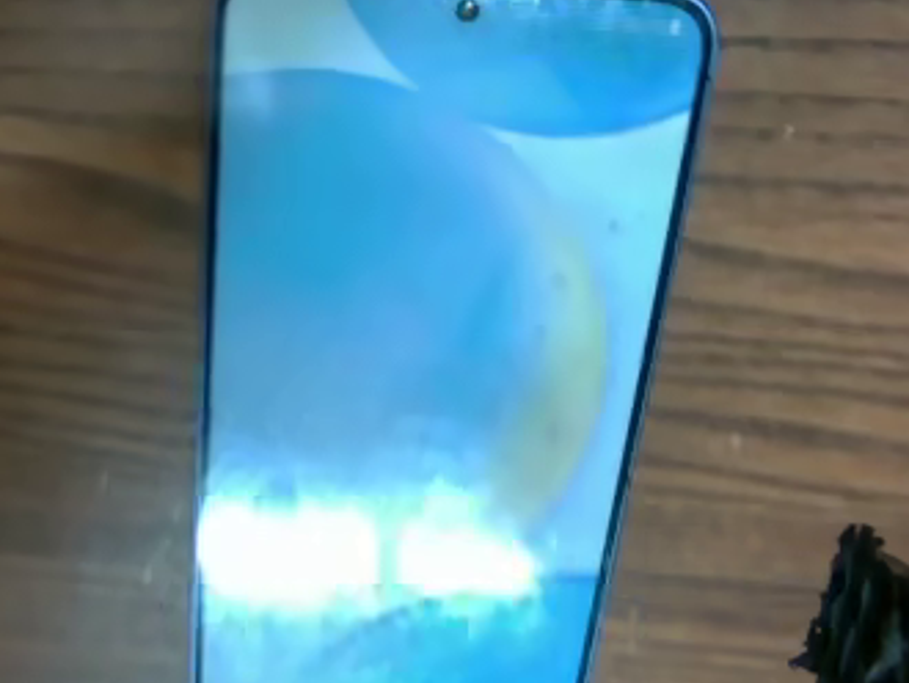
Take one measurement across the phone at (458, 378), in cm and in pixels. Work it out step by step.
True size ≈ 7.4 cm
Endpoints: (205, 367), (648, 387)
Size in the image = sqrt((648 - 205)^2 + (387 - 367)^2) = 443 px
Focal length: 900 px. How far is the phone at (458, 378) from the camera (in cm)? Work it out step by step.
Depth = focal length * true size / size in the image = 900 * 7.4 / 443 = 15.0 cm
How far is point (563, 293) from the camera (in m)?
0.145
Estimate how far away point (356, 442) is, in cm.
15.4
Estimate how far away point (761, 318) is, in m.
0.156
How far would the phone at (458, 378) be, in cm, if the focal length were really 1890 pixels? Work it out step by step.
Depth = focal length * true size / size in the image = 1890 * 7.4 / 443 = 31.6 cm
